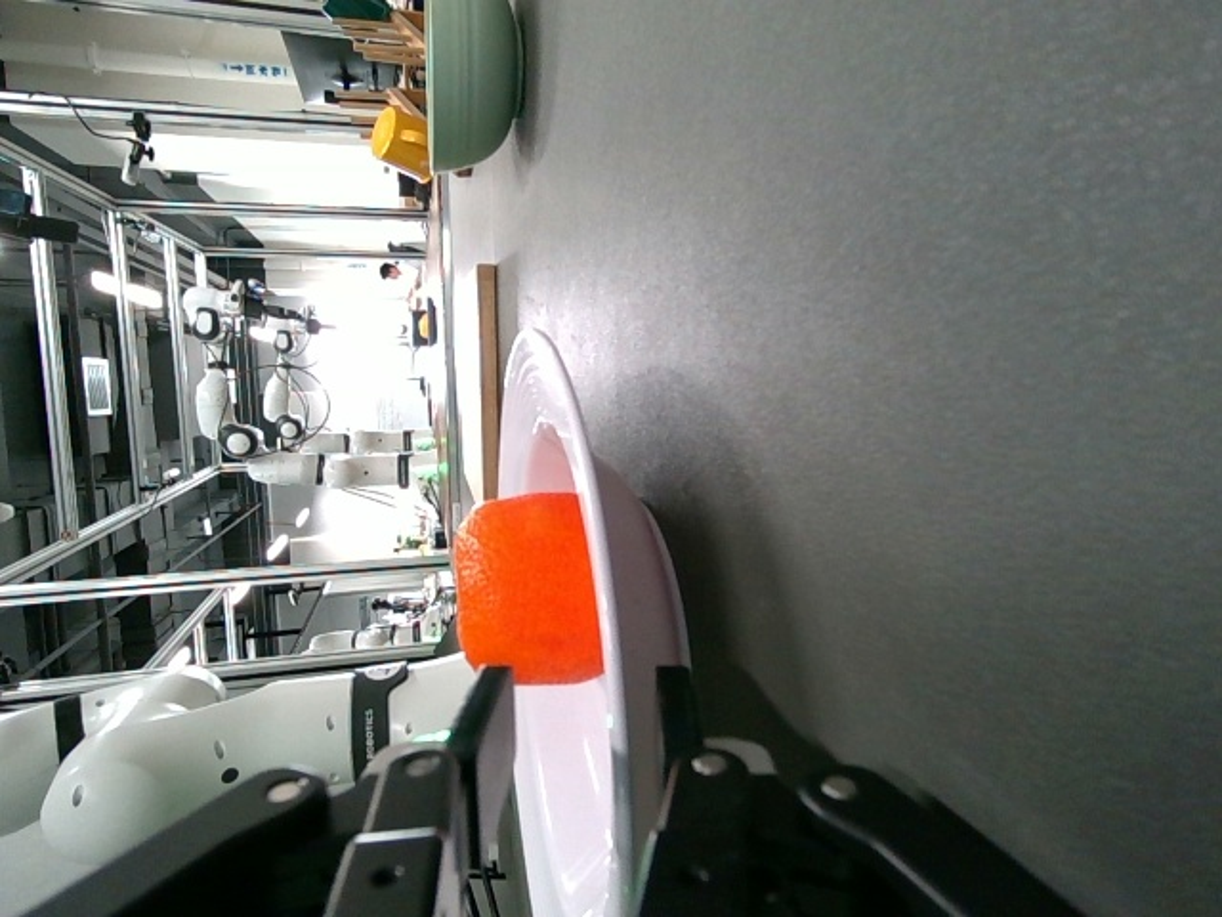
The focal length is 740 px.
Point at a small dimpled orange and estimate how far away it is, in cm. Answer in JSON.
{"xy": [527, 610], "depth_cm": 21.3}
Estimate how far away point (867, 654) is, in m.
0.122
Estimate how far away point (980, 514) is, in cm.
9.6
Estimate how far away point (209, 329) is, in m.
2.426
